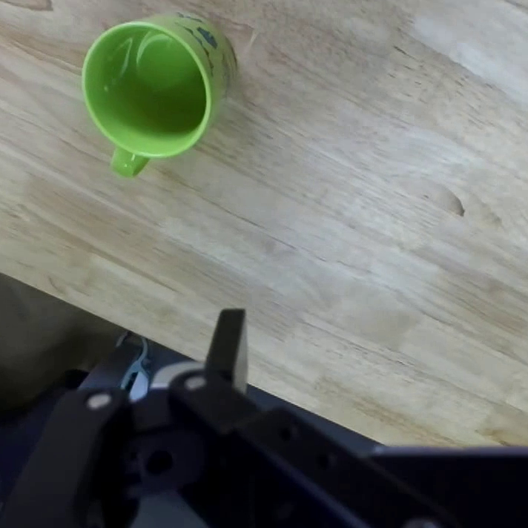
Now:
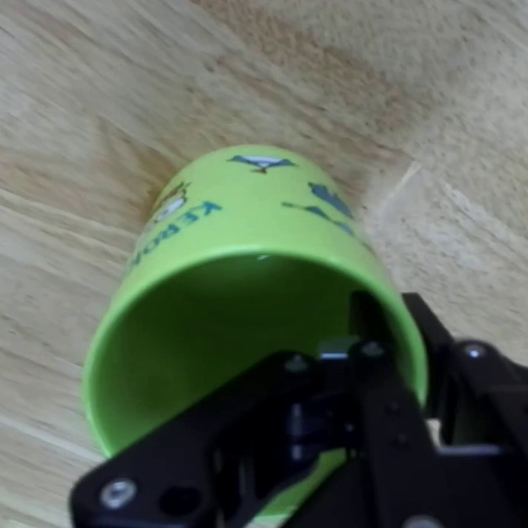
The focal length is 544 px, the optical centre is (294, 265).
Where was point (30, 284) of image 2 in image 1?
[84, 112]
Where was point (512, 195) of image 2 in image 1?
[311, 44]
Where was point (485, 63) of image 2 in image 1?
out of view
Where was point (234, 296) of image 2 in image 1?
[176, 110]
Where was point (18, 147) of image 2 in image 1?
[71, 41]
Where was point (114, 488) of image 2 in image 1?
on the gripper
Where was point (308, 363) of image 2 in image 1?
on the gripper
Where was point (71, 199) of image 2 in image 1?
hidden
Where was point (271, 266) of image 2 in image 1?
[191, 93]
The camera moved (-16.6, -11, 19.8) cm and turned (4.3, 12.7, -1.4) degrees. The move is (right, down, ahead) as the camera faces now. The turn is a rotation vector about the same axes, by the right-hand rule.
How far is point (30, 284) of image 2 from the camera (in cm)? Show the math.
Same point in image 1: (84, 112)
Lens distortion: small
Without the rotation = (84, 112) rotated by (-4.3, -12.7, 1.4) degrees = (-60, 133)
Shift in y = 133 − 284 = -151 px
Pixels from centre = 133 − 265 = -132 px
Depth = (focal length × move down − pixels from centre × move ahead) / shift = (544 × (-11) − (-132) × 19.8) / (-151) = (-5984 − (-2613.6)) / (-151) = -3370.4 / (-151) = 22.3 cm
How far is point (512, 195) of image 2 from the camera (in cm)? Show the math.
Same point in image 1: (311, 44)
Lens distortion: small
Without the rotation = (311, 44) rotated by (-4.3, -12.7, 1.4) degrees = (195, 86)
Shift in x = 195 − 512 = -317 px
Pixels from centre = 195 − 294 = -99 px
Depth = (focal length × move right − pixels from centre × move ahead) / shift = (544 × (-16.6) − (-99) × 19.8) / (-317) = (-9030.4 − (-1960.2)) / (-317) = -7070.2 / (-317) = 22.3 cm
